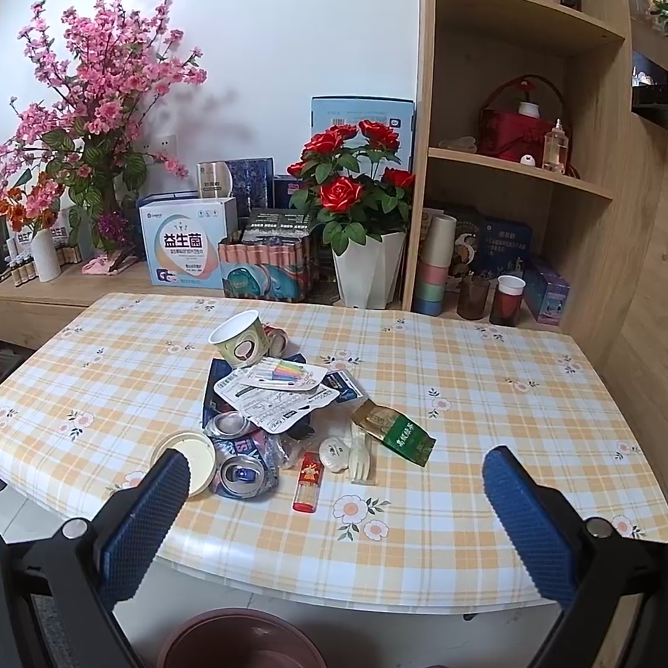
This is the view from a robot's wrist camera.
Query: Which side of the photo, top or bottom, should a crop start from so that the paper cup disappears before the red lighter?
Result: top
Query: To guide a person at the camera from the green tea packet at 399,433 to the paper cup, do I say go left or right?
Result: left
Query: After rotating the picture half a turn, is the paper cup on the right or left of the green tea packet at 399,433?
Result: right
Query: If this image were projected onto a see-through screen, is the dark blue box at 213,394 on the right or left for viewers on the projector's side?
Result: left
